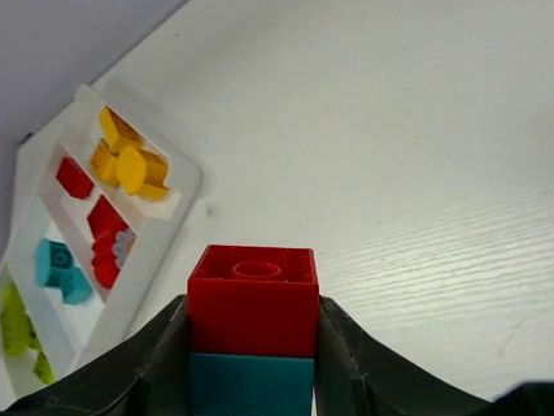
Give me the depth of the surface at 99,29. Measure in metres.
around 0.643 meters

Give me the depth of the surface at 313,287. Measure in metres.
around 0.124 meters

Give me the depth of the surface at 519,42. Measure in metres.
around 0.306 meters

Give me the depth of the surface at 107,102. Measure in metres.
around 0.574 meters

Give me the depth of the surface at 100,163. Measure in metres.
around 0.575 meters

